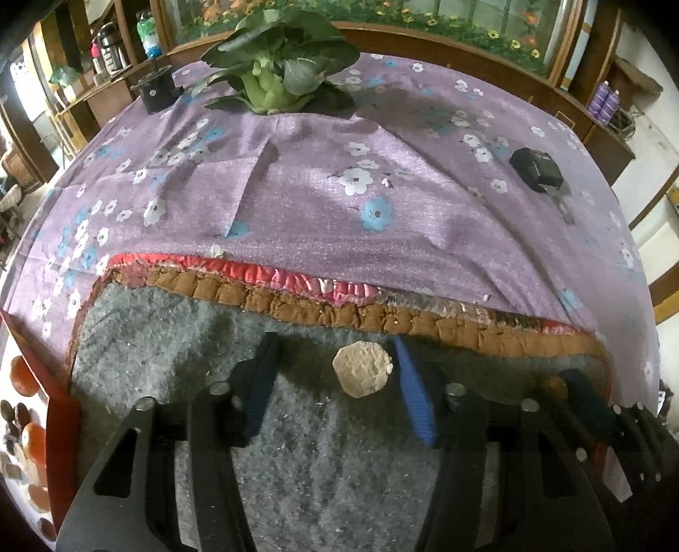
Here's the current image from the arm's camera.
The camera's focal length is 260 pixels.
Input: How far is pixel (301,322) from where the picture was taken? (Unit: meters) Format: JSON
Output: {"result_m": 0.125}
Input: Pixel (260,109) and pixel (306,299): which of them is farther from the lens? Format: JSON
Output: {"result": "pixel (260,109)"}
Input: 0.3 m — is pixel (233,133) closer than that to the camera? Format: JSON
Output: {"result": true}
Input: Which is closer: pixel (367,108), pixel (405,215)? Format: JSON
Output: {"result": "pixel (405,215)"}
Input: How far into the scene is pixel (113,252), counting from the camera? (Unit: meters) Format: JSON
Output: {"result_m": 0.152}
